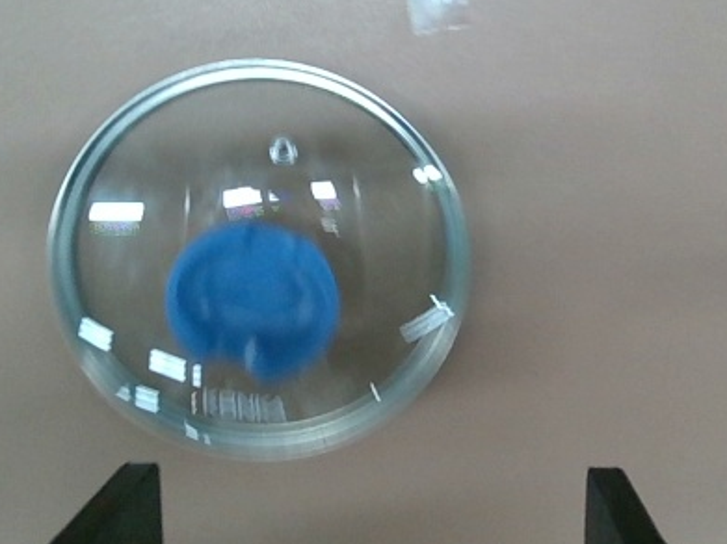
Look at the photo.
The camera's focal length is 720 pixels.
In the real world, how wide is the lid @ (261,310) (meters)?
0.178

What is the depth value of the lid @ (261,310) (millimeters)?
259

